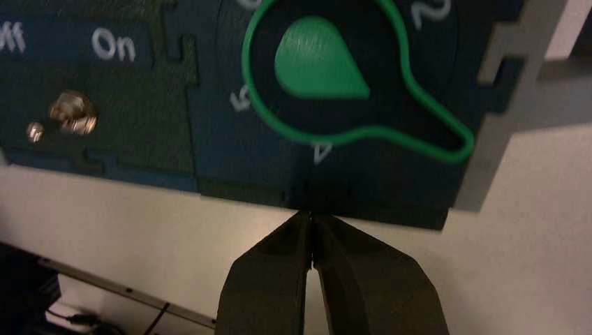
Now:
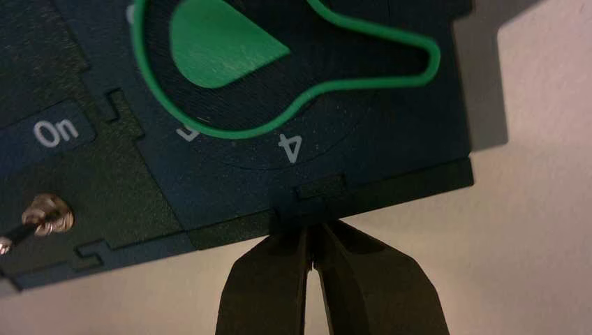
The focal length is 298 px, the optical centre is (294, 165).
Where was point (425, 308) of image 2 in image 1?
on the gripper
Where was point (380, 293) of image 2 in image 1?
on the gripper
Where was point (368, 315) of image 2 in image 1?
on the gripper
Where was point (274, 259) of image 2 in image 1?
on the gripper
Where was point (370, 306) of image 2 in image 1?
on the gripper
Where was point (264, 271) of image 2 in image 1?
on the gripper
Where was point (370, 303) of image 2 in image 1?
on the gripper
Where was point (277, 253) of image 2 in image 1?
on the gripper
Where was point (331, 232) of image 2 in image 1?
on the gripper
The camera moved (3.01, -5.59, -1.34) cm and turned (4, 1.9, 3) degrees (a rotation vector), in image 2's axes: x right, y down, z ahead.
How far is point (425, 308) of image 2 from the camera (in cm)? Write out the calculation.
Match in image 1: it moves with the camera, so can't triangulate
Depth by eye ~ 7.0 cm
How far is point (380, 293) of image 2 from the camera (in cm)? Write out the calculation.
Match in image 1: it moves with the camera, so can't triangulate
Depth by eye ~ 7.0 cm
